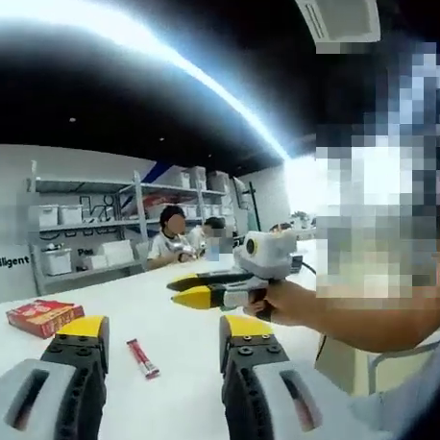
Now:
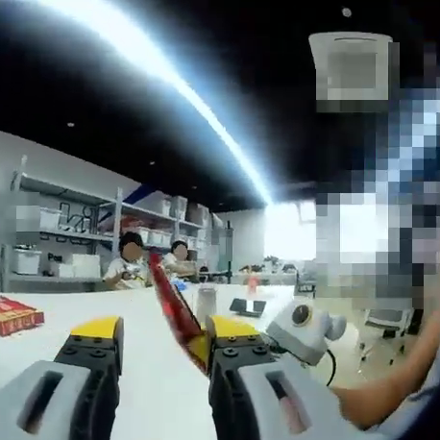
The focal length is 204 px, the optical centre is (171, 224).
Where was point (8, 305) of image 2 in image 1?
[46, 307]
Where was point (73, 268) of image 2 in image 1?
[105, 257]
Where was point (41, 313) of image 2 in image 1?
[80, 307]
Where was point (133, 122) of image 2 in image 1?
[134, 103]
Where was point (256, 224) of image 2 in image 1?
[277, 181]
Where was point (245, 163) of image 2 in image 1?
[255, 122]
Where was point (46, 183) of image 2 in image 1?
[61, 182]
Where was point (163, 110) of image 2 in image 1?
[162, 85]
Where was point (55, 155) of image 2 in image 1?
[64, 153]
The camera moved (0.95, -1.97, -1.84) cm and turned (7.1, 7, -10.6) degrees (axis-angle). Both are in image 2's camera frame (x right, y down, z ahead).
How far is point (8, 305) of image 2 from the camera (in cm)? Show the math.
In image 1: (46, 307)
Lens distortion: too large to triangulate
Depth ≈ 49.4 cm
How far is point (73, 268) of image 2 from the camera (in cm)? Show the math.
In image 1: (105, 257)
Lens distortion: too large to triangulate
Depth ≈ 231.8 cm
